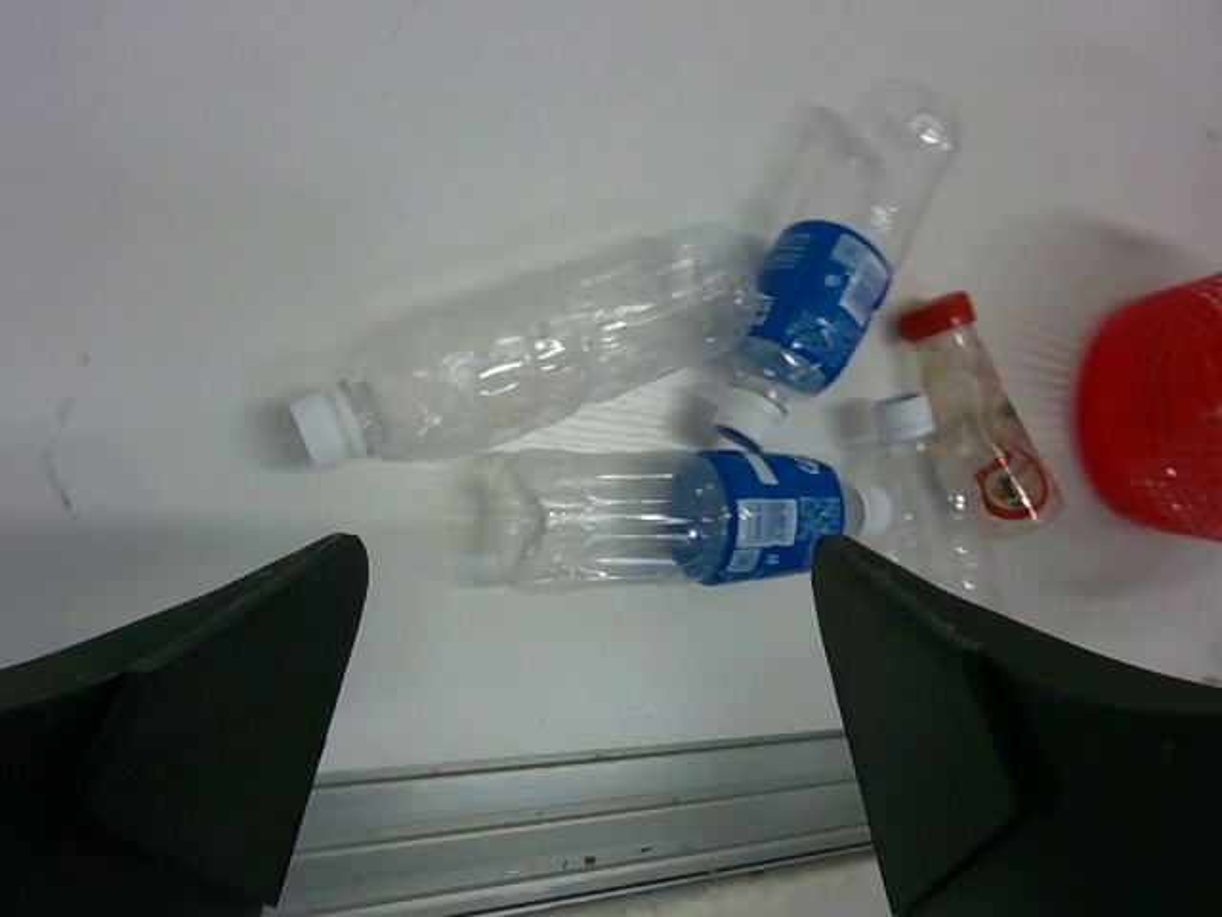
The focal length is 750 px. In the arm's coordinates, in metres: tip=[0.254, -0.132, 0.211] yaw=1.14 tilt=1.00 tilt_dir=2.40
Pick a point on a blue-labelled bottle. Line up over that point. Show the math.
Blue-labelled bottle: pixel (825, 276)
Where the gripper would land: (413, 525)
Gap right in the image ~ 0.182 m
Gap up in the image ~ 0.117 m
Image right, in the arm's axes = (cos(yaw), sin(yaw)) = (cos(1.14), sin(1.14)) = (0.418, 0.909)
Image up, in the arm's axes = (-sin(yaw), cos(yaw)) = (-0.909, 0.418)
Move = gap right * image right + gap up * image up = 0.182 * (0.418, 0.909) + 0.117 * (-0.909, 0.418) = (-0.030, 0.214) m
New position = tip + move = (0.254, -0.132) + (-0.030, 0.214) = (0.224, 0.082) m
Distance to move = sqrt((-0.030)**2 + 0.214**2) = 0.216 m
Lined up before the move (within 0.02 m)? 0.216 >= 0.02, so no
